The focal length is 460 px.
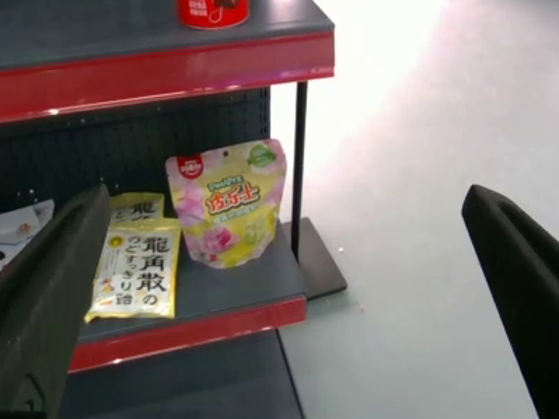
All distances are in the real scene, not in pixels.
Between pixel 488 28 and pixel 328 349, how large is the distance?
2306 millimetres

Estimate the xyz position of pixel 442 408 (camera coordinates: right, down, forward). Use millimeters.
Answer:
(406, 499, 1174)

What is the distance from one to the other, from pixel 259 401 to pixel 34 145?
2.308 ft

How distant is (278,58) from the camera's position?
1.362 feet

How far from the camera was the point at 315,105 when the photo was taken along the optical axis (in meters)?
2.113

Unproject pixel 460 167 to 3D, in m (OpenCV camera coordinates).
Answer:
(0.712, -0.164, 1.876)

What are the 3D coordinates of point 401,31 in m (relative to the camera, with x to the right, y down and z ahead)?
(0.681, -0.995, 2.655)

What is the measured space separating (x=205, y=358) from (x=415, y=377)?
1.830 ft

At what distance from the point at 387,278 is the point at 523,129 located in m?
1.105

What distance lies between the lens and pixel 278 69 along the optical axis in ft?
1.371

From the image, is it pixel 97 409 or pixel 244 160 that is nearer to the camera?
pixel 244 160

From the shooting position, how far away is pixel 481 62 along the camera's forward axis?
8.062 ft

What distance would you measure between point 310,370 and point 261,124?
0.691 m

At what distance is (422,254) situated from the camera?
1.533m

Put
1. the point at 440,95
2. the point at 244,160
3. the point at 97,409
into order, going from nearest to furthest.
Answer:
the point at 244,160, the point at 97,409, the point at 440,95

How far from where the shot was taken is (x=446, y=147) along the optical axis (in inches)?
77.11

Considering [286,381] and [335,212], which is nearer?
[286,381]

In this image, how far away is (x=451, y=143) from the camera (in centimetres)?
197.7

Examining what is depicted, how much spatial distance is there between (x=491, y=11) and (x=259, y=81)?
9.913ft

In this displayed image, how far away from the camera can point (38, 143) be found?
75.0cm

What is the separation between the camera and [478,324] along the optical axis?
1.359 m

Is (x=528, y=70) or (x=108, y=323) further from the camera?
(x=528, y=70)

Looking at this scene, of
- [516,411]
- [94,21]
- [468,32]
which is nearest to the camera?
[94,21]
